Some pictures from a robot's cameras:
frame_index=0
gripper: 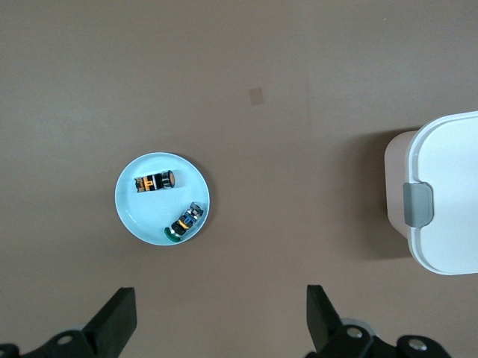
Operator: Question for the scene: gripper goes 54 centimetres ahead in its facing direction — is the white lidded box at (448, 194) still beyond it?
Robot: no
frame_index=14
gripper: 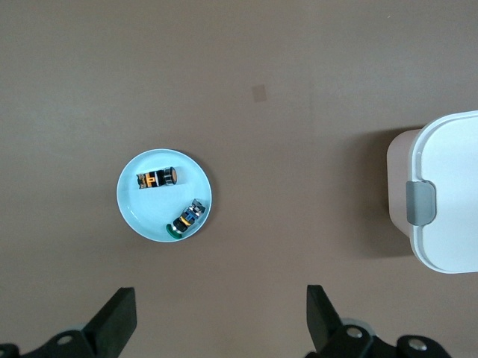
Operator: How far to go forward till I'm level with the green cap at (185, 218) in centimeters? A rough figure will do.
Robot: 38
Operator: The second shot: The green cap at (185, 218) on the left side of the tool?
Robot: yes
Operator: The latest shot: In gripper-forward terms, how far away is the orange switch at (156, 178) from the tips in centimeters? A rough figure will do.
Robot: 37
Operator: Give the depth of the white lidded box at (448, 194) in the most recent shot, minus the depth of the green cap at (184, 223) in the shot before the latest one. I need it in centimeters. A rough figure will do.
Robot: -14
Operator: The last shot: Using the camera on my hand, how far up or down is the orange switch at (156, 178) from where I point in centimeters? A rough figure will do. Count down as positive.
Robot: -4
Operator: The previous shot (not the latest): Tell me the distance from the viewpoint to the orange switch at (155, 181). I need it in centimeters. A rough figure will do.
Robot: 53
